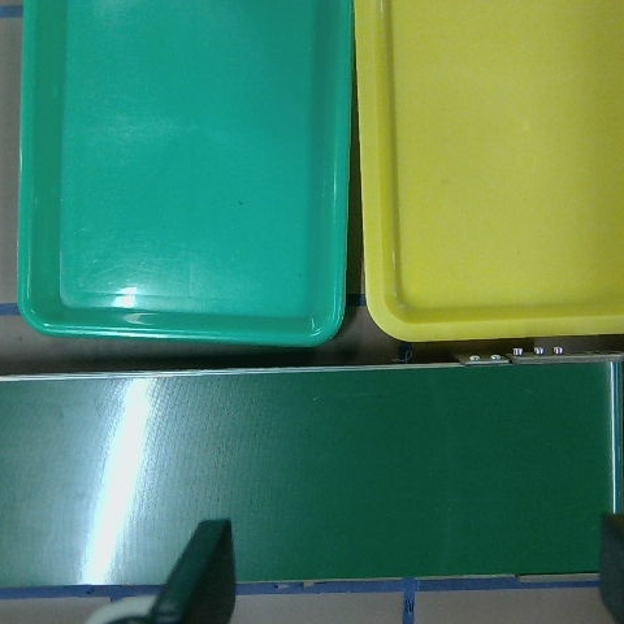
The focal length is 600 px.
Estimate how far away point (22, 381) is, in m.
0.42
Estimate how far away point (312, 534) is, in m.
0.43
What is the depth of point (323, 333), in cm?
46.5
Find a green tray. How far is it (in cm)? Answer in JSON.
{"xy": [187, 124], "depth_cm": 47.9}
